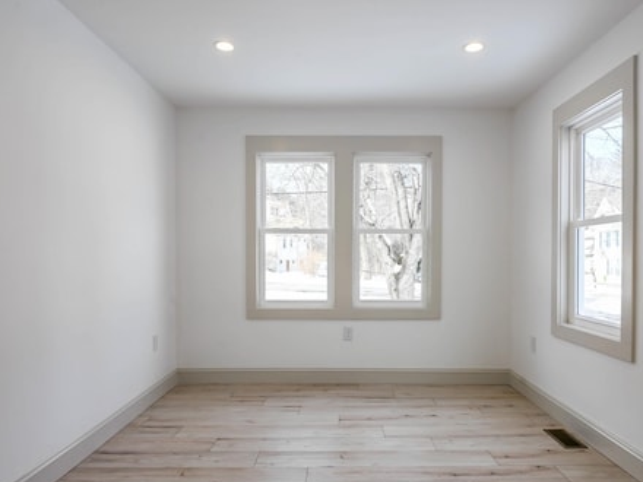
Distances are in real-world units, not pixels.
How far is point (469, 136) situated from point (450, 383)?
2268mm

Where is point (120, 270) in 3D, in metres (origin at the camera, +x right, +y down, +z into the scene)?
(-1.36, 0.21, 3.41)

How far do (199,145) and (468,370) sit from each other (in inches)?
126

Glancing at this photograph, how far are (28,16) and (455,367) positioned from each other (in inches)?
155

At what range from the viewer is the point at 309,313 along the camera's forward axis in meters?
4.46

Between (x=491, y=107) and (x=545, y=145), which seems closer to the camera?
(x=545, y=145)

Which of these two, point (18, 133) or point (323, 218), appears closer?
point (18, 133)

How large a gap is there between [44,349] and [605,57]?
3.55 metres

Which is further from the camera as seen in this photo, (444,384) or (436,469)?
(444,384)

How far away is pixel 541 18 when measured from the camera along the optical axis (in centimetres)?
273

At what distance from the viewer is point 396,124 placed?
4.44 meters

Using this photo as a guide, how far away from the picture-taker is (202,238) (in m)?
4.52

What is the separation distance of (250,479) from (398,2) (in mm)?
2627

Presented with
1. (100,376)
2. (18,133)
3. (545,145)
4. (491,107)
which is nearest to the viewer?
(18,133)

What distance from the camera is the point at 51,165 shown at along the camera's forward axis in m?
2.65

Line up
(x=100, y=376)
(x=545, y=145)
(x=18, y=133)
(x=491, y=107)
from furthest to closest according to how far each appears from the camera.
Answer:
(x=491, y=107)
(x=545, y=145)
(x=100, y=376)
(x=18, y=133)

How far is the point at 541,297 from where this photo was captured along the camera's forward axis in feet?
12.3

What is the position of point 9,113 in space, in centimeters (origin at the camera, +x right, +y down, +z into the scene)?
(-141, -58, 233)

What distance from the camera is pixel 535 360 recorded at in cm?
382

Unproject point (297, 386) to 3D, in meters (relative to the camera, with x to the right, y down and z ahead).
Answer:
(-0.21, 1.31, 4.35)

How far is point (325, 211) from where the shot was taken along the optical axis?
461cm

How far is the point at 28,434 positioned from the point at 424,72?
325 centimetres

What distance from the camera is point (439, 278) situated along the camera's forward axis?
173 inches
